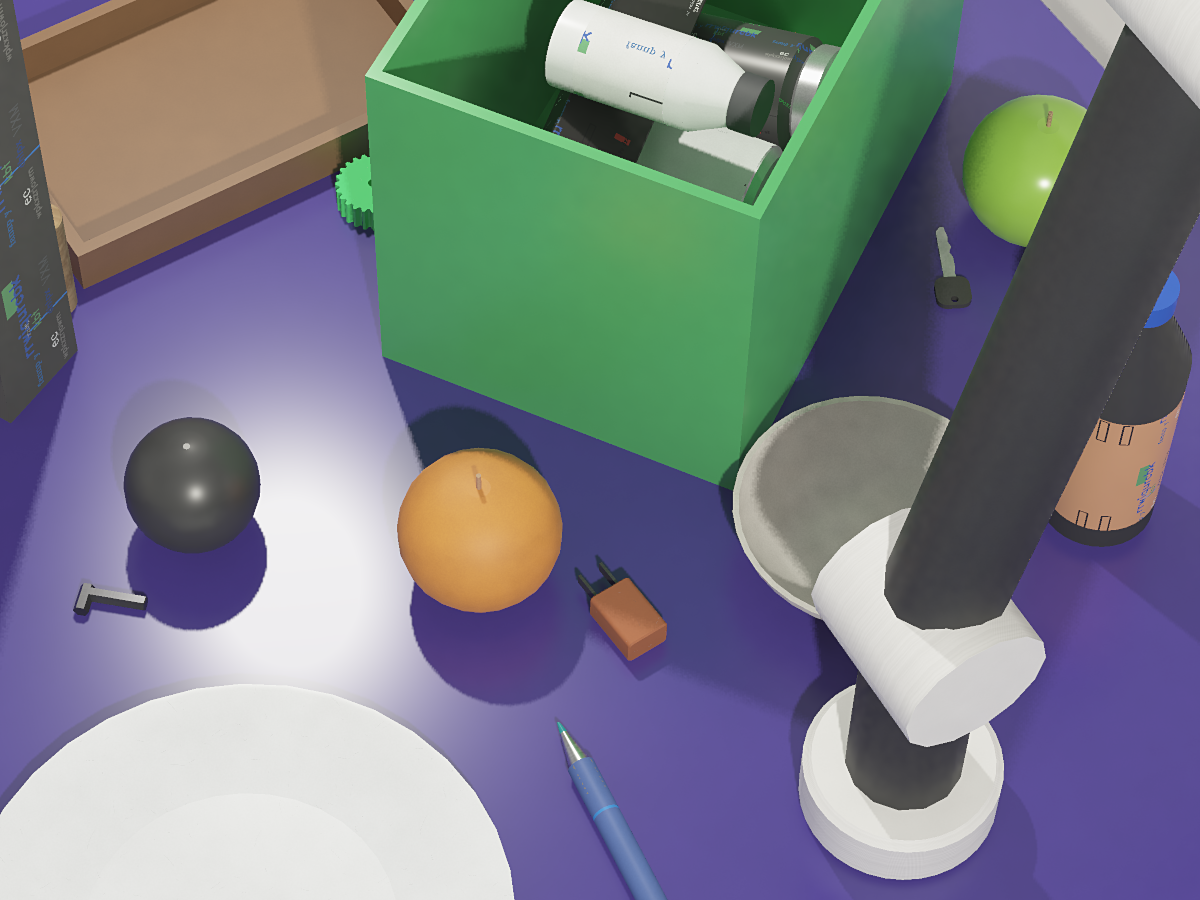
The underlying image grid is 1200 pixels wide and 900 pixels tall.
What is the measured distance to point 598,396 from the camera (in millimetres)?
1707

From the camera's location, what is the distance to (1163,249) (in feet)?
4.214

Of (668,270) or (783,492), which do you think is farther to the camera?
(783,492)

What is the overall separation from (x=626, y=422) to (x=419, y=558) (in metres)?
0.144

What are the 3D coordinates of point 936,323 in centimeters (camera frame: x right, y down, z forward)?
(17.6, -6.6, 178.2)

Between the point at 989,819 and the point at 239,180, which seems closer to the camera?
the point at 989,819

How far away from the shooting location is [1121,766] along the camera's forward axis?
5.356ft

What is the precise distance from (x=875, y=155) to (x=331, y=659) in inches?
15.01

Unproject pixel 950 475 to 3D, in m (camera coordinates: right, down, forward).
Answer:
(0.144, 0.010, 1.402)

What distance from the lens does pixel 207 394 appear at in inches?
68.86

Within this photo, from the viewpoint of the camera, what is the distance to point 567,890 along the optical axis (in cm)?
159.0

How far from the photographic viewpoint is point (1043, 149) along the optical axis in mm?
1756

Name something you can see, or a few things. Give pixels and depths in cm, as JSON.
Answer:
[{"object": "hex key", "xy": [106, 598], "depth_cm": 167.0}]

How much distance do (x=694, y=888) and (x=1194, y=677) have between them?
0.894 feet

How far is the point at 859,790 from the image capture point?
1583 millimetres

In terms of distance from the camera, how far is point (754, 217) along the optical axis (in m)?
1.540

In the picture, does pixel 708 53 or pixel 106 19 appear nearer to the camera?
pixel 708 53

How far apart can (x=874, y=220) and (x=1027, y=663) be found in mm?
392
